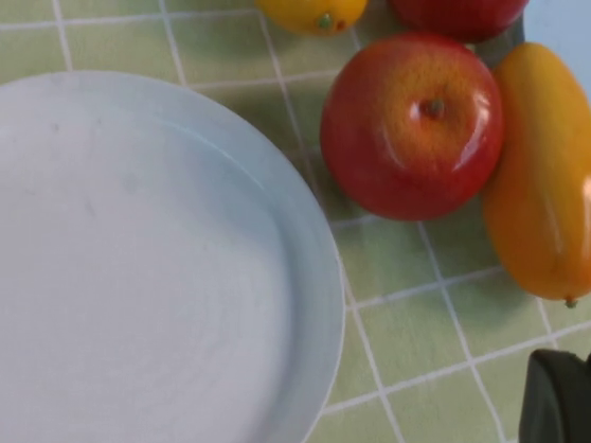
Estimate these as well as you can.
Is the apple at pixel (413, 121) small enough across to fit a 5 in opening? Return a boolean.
True
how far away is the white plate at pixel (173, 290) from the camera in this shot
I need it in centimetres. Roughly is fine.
27
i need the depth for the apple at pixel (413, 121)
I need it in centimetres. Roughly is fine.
25
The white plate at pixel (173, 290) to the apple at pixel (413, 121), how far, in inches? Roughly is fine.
5
